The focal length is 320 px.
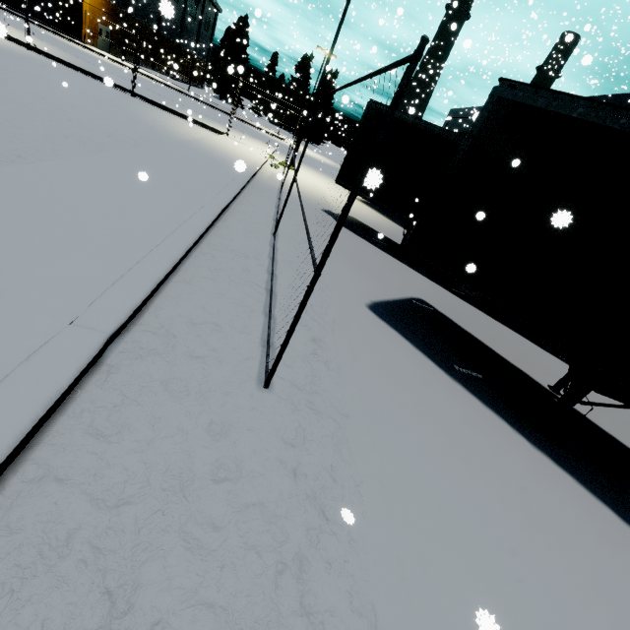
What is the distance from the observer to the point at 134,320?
11.2 feet

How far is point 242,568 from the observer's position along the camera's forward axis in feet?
6.55

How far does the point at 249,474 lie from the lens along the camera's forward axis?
2.52 meters

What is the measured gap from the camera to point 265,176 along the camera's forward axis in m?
13.5

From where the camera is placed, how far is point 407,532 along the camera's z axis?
9.12 ft

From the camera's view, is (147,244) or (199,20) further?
(199,20)

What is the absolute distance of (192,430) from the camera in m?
2.62

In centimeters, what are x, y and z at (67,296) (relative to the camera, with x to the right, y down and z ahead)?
(-243, -18, 309)

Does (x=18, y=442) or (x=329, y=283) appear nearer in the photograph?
(x=18, y=442)

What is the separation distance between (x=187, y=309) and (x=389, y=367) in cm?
305

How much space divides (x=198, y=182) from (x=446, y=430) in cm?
794

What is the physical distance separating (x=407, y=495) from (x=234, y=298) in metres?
3.23

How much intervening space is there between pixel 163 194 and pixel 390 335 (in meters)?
5.35

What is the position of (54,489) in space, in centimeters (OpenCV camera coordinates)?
(-161, 108, 194)

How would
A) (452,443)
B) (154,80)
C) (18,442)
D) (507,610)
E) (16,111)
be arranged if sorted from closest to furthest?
1. (18,442)
2. (507,610)
3. (452,443)
4. (16,111)
5. (154,80)

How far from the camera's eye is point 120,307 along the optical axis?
3.20 m

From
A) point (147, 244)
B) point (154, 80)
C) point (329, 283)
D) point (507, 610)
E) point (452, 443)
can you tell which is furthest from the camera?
point (154, 80)

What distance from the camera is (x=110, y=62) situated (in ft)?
103

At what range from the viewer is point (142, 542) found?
190cm

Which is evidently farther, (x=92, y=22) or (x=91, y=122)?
(x=92, y=22)

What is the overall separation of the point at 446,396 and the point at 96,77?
2400 centimetres

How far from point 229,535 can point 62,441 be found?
1.32 meters

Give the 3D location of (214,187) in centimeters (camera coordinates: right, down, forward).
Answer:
(-268, -339, 837)
